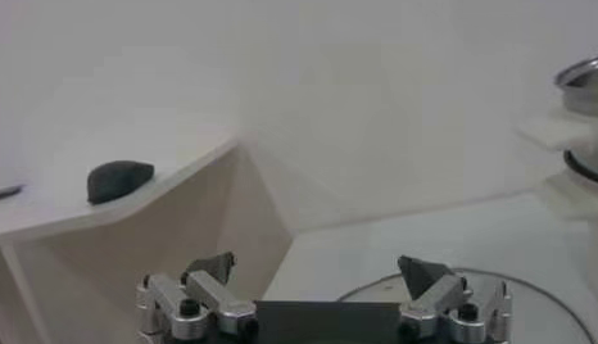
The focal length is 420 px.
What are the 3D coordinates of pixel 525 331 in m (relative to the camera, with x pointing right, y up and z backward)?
(0.220, -0.155, -0.411)

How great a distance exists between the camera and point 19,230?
551 mm

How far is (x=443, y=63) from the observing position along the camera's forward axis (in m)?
0.653

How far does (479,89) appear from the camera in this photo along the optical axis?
65.1cm

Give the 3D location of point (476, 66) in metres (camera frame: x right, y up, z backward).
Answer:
(0.274, 0.163, -0.642)

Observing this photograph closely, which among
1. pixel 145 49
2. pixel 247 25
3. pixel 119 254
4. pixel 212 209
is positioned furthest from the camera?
pixel 119 254

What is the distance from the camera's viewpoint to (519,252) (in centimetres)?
53.5

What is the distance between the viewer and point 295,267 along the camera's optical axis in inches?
26.43

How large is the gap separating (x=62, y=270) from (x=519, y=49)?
1055 mm

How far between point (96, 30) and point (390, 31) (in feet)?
1.780

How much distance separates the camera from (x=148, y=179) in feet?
1.916

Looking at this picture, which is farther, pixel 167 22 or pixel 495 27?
pixel 167 22

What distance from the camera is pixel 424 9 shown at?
2.083 feet

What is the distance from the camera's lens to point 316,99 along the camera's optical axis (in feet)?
2.370

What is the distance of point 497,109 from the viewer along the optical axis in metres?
0.654

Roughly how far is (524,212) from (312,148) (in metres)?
0.351

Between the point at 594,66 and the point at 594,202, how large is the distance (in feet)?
0.505

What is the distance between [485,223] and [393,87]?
0.831ft

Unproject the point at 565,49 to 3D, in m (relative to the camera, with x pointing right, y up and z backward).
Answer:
(0.389, 0.179, -0.604)

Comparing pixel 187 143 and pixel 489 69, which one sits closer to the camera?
pixel 489 69

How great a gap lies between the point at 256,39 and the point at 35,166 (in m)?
0.589

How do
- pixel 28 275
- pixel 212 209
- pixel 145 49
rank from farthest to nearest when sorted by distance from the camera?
1. pixel 28 275
2. pixel 212 209
3. pixel 145 49

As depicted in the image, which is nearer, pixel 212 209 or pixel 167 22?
pixel 167 22
